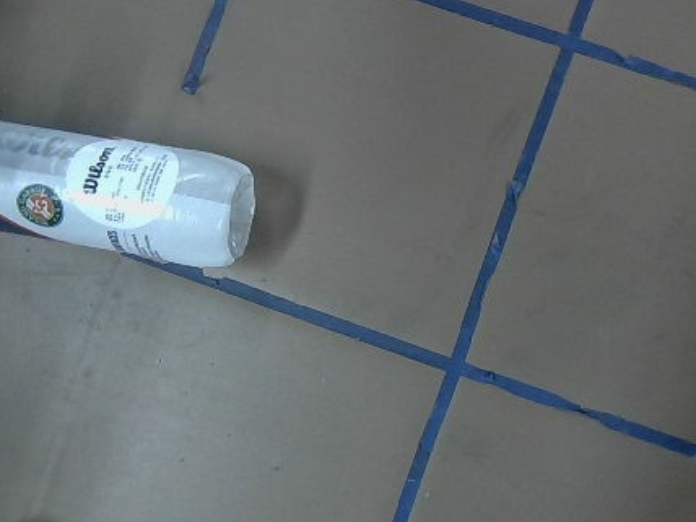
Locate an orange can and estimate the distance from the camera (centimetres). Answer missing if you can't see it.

missing

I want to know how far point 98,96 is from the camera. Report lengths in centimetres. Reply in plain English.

The camera is separated from point 98,96 by 55.7 centimetres.

